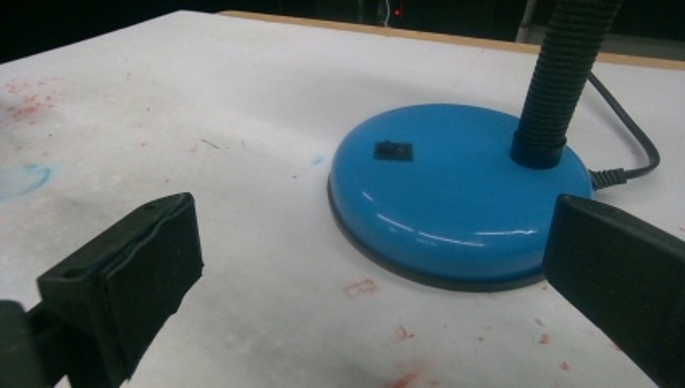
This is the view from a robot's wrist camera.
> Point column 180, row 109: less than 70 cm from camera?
yes
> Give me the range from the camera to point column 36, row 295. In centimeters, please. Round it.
16 cm
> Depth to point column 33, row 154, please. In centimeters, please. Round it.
26 cm
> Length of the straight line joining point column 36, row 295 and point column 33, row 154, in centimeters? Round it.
15 cm
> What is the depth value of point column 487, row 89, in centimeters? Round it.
32 cm
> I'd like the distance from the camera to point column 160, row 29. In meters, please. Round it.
0.52 m
